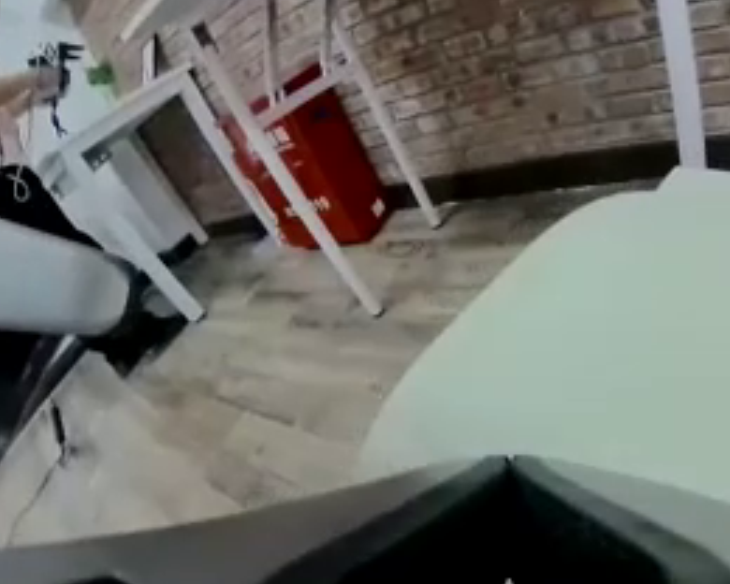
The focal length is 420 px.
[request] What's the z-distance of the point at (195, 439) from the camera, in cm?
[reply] 105.5
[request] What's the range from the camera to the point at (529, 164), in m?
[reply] 1.019
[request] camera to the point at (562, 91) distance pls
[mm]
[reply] 838
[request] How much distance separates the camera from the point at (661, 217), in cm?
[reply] 20.0
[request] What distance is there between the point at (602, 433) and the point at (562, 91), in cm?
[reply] 94.4
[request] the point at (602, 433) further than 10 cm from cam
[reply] Yep.
